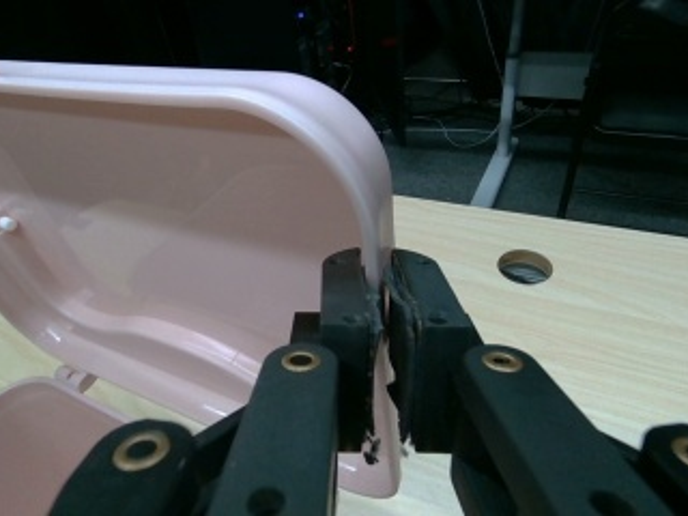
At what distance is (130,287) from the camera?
21.3 cm

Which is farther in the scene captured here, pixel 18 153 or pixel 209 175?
pixel 18 153

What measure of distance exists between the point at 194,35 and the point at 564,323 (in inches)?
59.59

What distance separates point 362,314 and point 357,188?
25mm

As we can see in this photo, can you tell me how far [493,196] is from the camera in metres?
1.523

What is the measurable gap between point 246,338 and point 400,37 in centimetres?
173.7

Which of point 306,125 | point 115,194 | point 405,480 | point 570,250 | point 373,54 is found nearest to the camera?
point 306,125

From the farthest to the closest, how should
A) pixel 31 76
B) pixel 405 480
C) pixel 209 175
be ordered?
1. pixel 405 480
2. pixel 209 175
3. pixel 31 76

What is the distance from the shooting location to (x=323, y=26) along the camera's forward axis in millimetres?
1905

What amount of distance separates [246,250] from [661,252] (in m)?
0.432

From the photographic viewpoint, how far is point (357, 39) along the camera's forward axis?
1862 mm

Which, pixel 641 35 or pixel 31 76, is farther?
pixel 641 35

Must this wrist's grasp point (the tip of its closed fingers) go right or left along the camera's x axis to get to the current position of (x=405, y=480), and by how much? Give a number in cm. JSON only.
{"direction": "right", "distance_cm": 3.4}

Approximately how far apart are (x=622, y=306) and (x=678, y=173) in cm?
147.1

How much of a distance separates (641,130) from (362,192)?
117.2 cm

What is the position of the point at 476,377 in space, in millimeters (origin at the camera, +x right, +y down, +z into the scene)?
(19, 17, 67)

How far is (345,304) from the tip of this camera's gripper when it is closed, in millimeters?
31

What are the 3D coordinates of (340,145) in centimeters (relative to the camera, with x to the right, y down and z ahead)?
(-0.1, -2.1, 8.8)

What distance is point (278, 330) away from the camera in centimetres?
18.4

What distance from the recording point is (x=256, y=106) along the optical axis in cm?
8.6

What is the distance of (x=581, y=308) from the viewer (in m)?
0.403

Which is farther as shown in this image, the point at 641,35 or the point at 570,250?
the point at 641,35

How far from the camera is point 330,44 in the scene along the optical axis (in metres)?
1.942

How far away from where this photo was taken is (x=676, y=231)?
1352mm

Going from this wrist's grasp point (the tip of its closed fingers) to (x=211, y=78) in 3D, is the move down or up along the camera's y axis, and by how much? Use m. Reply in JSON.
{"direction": "up", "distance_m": 0.042}

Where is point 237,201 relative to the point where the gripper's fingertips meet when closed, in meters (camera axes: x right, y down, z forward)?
(-0.041, -0.025, 0.039)

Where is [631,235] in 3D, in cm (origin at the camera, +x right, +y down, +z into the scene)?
(28.3, -2.2, 46.5)
